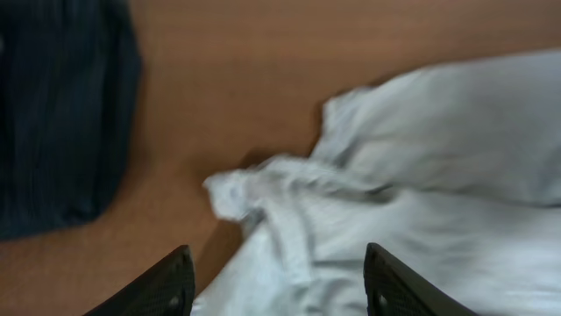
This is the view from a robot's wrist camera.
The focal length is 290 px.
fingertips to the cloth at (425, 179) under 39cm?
yes

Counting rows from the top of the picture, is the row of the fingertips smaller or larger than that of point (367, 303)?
smaller

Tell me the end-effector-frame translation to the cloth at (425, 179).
14.4cm to the right, 7.1cm down, 17.5cm forward

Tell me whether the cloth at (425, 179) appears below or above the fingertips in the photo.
above

